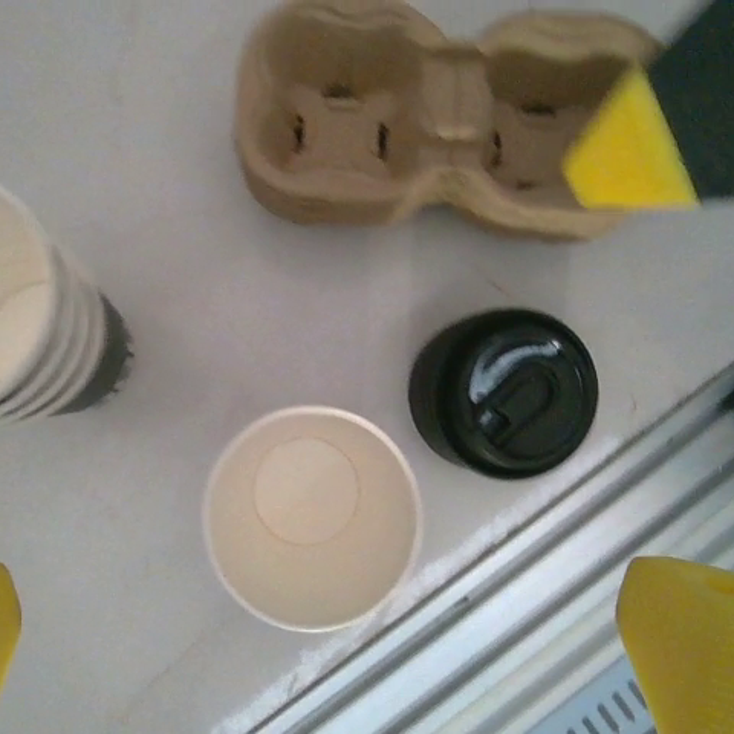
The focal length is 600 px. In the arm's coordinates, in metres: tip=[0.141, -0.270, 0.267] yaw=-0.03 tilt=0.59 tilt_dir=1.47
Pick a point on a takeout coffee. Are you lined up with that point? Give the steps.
Takeout coffee: pixel (309, 519)
Spot straight below the gripper: (296, 490)
Offset right in the picture ≈ 0.007 m
Offset up in the picture ≈ -0.016 m
Picture right, in the arm's axes = (cos(yaw), sin(yaw)) = (cos(-0.03), sin(-0.03)) = (1.000, -0.030)
Picture up, in the arm's axes = (-sin(yaw), cos(yaw)) = (0.030, 1.000)
Move = offset right · picture right + offset up · picture up = 0.007 · (1.000, -0.030) + (-0.016) · (0.030, 1.000) = (0.007, -0.016) m
Goal = tip + move = (0.141, -0.270) + (0.007, -0.016) = (0.148, -0.286) m
Length of the move = √(0.007² + (-0.016)²) = 0.017 m
Lined up (within 0.02 m)? 0.017 < 0.02, so yes
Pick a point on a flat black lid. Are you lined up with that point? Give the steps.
Flat black lid: pixel (505, 392)
Spot straight below the gripper: (296, 490)
Offset right in the picture ≈ 0.103 m
Offset up in the picture ≈ 0.049 m
Picture right, in the arm's axes = (cos(yaw), sin(yaw)) = (cos(-0.03), sin(-0.03)) = (1.000, -0.030)
Picture up, in the arm's axes = (-sin(yaw), cos(yaw)) = (0.030, 1.000)
Move = offset right · picture right + offset up · picture up = 0.103 · (1.000, -0.030) + 0.049 · (0.030, 1.000) = (0.104, 0.046) m
Goal = tip + move = (0.141, -0.270) + (0.104, 0.046) = (0.245, -0.224) m
Length of the move = √(0.104² + 0.046²) = 0.114 m
Lined up (within 0.02 m)? 0.114 ≥ 0.02, so no
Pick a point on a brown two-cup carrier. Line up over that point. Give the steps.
Brown two-cup carrier: pixel (428, 129)
Spot straight below the gripper: (296, 490)
Offset right in the picture ≈ 0.065 m
Offset up in the picture ≈ 0.176 m
Picture right, in the arm's axes = (cos(yaw), sin(yaw)) = (cos(-0.03), sin(-0.03)) = (1.000, -0.030)
Picture up, in the arm's axes = (-sin(yaw), cos(yaw)) = (0.030, 1.000)
Move = offset right · picture right + offset up · picture up = 0.065 · (1.000, -0.030) + 0.176 · (0.030, 1.000) = (0.070, 0.174) m
Goal = tip + move = (0.141, -0.270) + (0.070, 0.174) = (0.211, -0.096) m
Length of the move = √(0.070² + 0.174²) = 0.188 m
Lined up before the move (within 0.02 m)? 0.188 ≥ 0.02, so no
